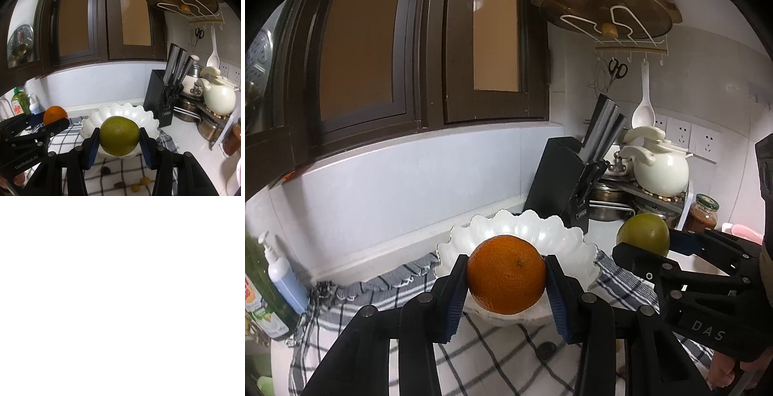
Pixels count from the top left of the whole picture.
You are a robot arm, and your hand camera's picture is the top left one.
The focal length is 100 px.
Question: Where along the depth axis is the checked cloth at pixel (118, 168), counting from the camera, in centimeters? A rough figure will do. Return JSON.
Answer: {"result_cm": 23}

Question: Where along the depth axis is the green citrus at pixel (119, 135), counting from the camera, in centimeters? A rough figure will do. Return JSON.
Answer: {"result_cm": 9}

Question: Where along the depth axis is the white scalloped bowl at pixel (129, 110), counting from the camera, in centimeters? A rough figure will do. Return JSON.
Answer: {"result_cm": 44}

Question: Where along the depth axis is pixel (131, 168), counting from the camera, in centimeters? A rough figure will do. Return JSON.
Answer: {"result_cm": 23}

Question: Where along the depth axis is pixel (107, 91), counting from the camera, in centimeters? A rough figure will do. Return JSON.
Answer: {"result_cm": 48}

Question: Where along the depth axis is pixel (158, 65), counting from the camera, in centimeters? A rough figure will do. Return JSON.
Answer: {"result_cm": 47}

